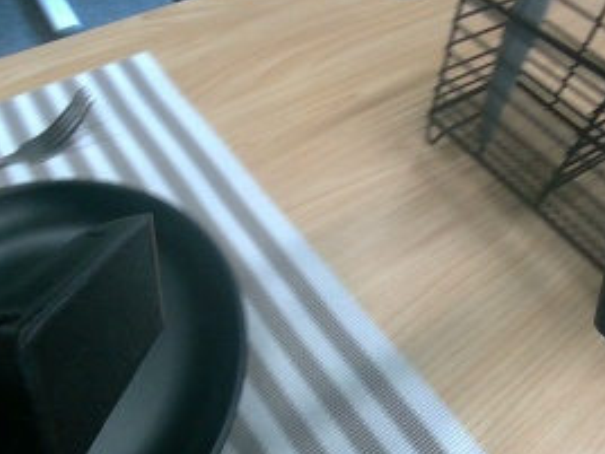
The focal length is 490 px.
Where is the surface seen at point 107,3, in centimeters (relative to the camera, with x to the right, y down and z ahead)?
(-60.1, -69.1, 154.1)

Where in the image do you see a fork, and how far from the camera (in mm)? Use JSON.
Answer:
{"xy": [25, 147], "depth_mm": 339}

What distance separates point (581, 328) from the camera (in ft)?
0.861

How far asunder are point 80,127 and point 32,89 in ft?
0.203

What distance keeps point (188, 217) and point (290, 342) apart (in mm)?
87

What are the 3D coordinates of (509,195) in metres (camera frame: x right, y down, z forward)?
(0.137, -0.021, 0.317)

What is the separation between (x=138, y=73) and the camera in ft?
1.278

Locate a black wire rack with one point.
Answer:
(588, 95)

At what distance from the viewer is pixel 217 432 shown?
0.686 feet

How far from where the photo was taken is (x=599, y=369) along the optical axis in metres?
0.249

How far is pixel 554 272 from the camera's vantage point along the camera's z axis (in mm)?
283

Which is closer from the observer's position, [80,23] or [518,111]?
[518,111]

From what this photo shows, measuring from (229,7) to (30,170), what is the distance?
22.6 centimetres

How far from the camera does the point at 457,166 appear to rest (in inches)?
13.09

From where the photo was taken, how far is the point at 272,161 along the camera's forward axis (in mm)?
336

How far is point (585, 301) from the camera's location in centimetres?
27.2

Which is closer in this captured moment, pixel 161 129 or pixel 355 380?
pixel 355 380

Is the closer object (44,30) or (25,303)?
(25,303)

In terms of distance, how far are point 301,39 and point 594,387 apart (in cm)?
33.5
